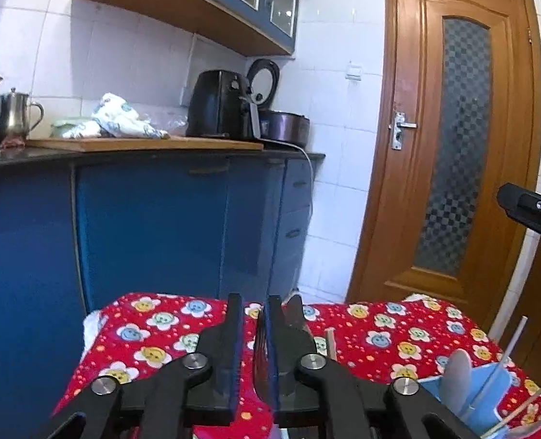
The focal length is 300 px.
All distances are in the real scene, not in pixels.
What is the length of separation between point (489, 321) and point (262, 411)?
1553 millimetres

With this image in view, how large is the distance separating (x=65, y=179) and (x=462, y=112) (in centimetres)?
150.1

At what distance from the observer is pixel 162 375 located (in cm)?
6.7

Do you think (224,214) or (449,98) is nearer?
(224,214)

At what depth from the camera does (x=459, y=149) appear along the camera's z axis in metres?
1.167

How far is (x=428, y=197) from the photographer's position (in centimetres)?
127.3

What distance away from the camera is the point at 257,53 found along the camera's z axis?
1461 millimetres

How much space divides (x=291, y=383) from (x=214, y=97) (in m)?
1.117

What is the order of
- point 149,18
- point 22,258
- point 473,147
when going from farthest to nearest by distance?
point 473,147 > point 149,18 > point 22,258

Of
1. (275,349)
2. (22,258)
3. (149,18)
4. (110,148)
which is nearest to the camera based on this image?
(275,349)

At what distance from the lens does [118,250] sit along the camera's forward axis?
547mm

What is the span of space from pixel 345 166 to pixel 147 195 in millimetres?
1101

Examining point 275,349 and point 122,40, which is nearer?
point 275,349

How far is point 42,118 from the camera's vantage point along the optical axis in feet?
2.284

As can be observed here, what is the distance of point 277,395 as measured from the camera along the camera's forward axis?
0.065 meters

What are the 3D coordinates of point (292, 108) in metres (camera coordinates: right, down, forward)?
(0.124, -0.595, 1.523)

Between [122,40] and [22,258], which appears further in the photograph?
[122,40]

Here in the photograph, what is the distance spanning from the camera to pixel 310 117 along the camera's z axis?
4.891 feet

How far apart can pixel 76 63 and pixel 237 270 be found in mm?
929

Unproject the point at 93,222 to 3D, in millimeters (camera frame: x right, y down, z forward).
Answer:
(-324, 5, 479)

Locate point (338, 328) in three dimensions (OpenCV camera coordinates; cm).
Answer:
(9.5, 15.1, 38.7)

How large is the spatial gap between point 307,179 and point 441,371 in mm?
1188

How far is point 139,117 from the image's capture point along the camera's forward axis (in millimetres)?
621
